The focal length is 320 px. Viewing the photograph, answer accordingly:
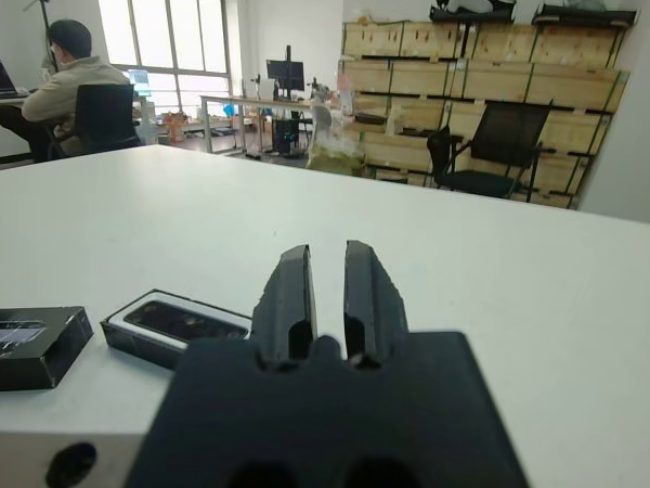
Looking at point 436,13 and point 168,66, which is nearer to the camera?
point 436,13

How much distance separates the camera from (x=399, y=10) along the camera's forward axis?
2.691 m

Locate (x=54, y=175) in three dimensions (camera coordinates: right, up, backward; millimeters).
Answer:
(-536, 136, -655)

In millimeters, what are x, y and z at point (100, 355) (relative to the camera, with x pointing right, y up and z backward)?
(-154, -76, -220)

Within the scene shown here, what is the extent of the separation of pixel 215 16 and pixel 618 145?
4871 millimetres

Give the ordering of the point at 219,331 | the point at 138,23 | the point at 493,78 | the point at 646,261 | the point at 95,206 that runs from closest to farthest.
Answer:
1. the point at 219,331
2. the point at 646,261
3. the point at 95,206
4. the point at 493,78
5. the point at 138,23

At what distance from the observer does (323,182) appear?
2.272 ft

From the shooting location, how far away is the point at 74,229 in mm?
410

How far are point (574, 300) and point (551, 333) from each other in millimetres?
76

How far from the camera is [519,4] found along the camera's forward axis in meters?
2.319

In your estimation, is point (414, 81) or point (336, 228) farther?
point (414, 81)

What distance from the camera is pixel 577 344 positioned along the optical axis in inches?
9.66

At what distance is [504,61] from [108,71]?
252.3cm

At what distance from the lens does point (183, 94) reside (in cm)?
438.9

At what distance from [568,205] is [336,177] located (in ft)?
7.700

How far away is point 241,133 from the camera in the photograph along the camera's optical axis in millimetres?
4298

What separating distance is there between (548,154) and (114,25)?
4.296 m

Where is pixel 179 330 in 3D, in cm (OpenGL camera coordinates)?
(-9.9, -5.8, -21.7)

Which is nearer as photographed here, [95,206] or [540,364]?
[540,364]

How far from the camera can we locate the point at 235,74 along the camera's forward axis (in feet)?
15.606

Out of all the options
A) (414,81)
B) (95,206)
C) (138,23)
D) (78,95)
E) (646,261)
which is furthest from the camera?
(138,23)

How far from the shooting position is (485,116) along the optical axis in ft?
7.361

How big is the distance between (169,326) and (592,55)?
3.161 m
